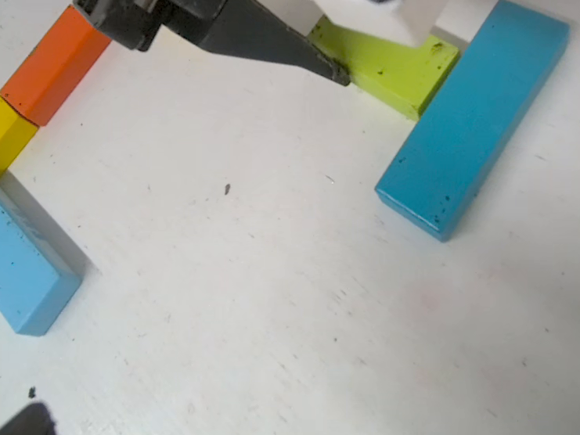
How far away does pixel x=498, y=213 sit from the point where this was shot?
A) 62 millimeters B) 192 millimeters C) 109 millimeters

B) 192 millimeters

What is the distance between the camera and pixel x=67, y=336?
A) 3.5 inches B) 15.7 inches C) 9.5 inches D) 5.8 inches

C) 9.5 inches

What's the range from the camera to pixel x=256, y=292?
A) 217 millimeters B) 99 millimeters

A) 217 millimeters

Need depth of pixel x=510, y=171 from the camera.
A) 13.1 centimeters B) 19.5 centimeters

B) 19.5 centimeters

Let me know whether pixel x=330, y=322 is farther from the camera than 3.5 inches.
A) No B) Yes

B) Yes

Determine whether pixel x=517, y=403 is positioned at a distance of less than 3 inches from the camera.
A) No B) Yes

A) No

